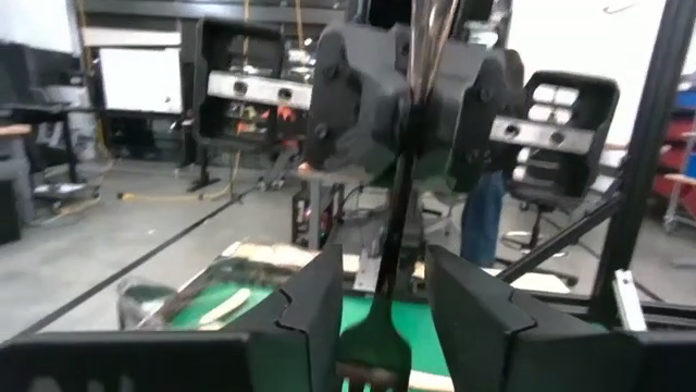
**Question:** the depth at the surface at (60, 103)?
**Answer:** 10.3 feet.

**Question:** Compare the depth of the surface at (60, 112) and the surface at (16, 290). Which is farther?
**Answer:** The surface at (60, 112).

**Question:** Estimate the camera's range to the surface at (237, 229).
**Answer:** 10.0 feet.

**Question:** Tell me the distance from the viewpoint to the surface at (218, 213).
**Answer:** 11.1 feet.

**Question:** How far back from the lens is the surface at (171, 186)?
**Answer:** 13.7 feet.

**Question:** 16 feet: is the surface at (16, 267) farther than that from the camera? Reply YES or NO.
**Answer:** NO.

